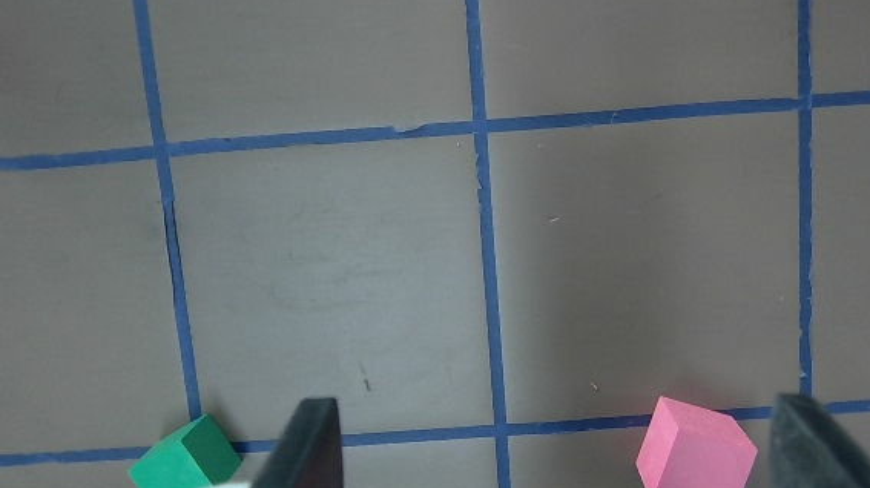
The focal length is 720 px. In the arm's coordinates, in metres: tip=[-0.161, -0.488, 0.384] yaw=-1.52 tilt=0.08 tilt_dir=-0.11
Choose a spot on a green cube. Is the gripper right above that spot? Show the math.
Green cube: pixel (192, 459)
Spot straight below the gripper: (524, 223)
Offset right in the image ≈ -0.243 m
Offset up in the image ≈ -0.163 m
Image right, in the arm's axes = (cos(yaw), sin(yaw)) = (cos(-1.52), sin(-1.52)) = (0.051, -0.999)
Image up, in the arm's axes = (-sin(yaw), cos(yaw)) = (0.999, 0.051)
Move = offset right × image right + offset up × image up = -0.243 × (0.051, -0.999) + (-0.163) × (0.999, 0.051) = (-0.175, 0.234) m
Goal = tip + move = (-0.161, -0.488) + (-0.175, 0.234) = (-0.336, -0.254) m
Distance to move = √((-0.175)² + 0.234²) = 0.292 m
Lined up (within 0.02 m)? 0.292 ≥ 0.02, so no
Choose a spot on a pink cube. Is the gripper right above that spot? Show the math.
Pink cube: pixel (697, 456)
Spot straight below the gripper: (524, 223)
Offset right in the image ≈ 0.116 m
Offset up in the image ≈ -0.158 m
Image right, in the arm's axes = (cos(yaw), sin(yaw)) = (cos(-1.52), sin(-1.52)) = (0.051, -0.999)
Image up, in the arm's axes = (-sin(yaw), cos(yaw)) = (0.999, 0.051)
Move = offset right × image right + offset up × image up = 0.116 × (0.051, -0.999) + (-0.158) × (0.999, 0.051) = (-0.152, -0.124) m
Goal = tip + move = (-0.161, -0.488) + (-0.152, -0.124) = (-0.313, -0.612) m
Distance to move = √((-0.152)² + (-0.124)²) = 0.196 m
Lined up (within 0.02 m)? 0.196 ≥ 0.02, so no
